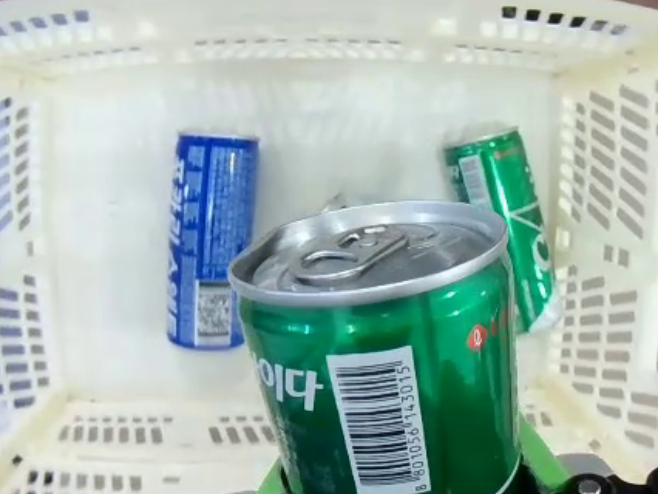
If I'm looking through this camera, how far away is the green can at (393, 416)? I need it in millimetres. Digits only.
95

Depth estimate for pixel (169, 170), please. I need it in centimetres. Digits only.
37.3

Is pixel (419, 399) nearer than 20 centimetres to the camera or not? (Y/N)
Y

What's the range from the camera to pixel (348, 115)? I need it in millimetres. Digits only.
370

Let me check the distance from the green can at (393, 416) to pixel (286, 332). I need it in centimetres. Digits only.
2.4

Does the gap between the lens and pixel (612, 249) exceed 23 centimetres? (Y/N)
Y

